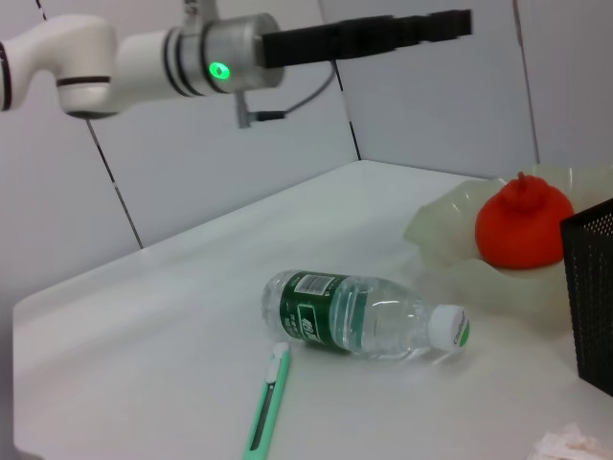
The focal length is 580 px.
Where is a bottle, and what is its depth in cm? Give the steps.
Pixel: (367, 316)
Opposite edges: (360, 355), (370, 277)
Size in pixels = sqrt((370 - 360)**2 + (355 - 277)**2) = 79 px
Physical size ~ 6.1 cm
Distance = focal length * physical size / size in pixels = 580 * 6.1 / 79 = 44.8 cm
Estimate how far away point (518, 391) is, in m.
0.382
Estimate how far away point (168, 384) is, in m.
0.514
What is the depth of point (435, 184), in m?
0.808
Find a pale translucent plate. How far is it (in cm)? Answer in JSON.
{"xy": [456, 277], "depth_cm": 47.7}
